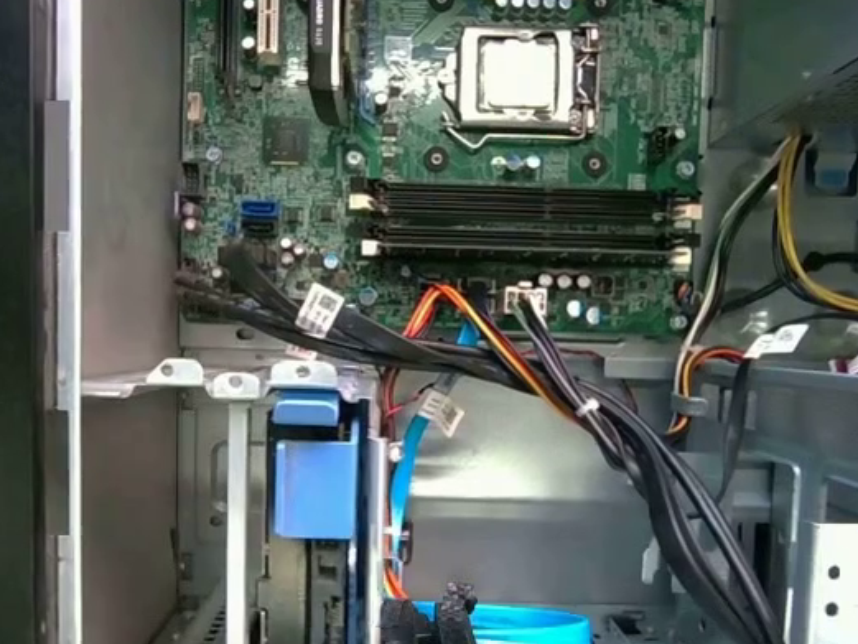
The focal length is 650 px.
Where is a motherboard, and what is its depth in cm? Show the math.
Pixel: (481, 132)
Edges: (183, 140), (698, 153)
Apparent span = sqrt((698 - 183)**2 + (153 - 140)**2) = 515 px
Actual span ~ 24.4 cm
Depth = focal length * actual span / apparent span = 650 * 24.4 / 515 = 30.8 cm
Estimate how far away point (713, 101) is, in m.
0.312
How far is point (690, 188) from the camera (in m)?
0.307
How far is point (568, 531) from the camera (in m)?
0.335
